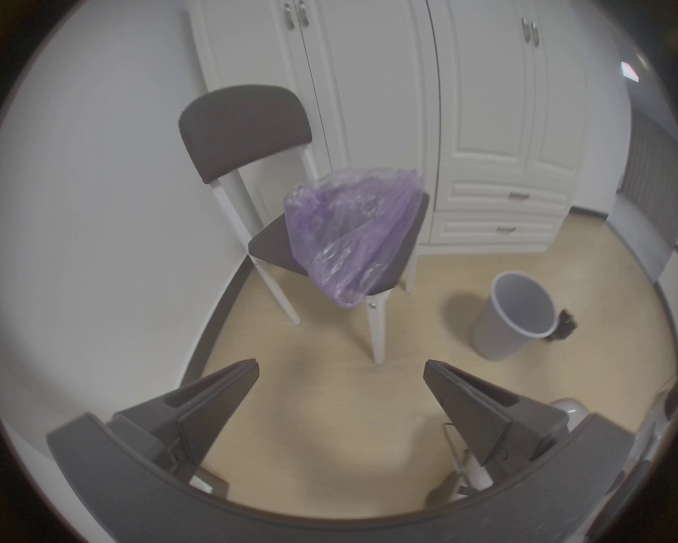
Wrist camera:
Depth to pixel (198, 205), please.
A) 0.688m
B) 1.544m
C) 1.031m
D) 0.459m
A
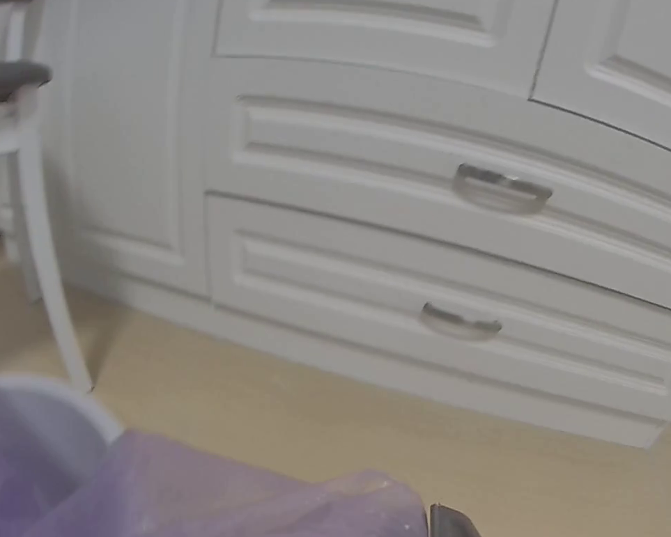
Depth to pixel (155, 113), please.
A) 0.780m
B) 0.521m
B
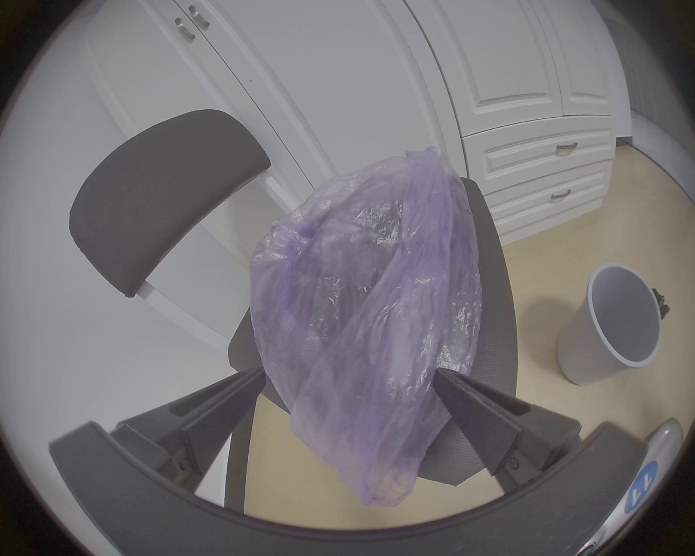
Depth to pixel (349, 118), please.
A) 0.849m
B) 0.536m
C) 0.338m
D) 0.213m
C
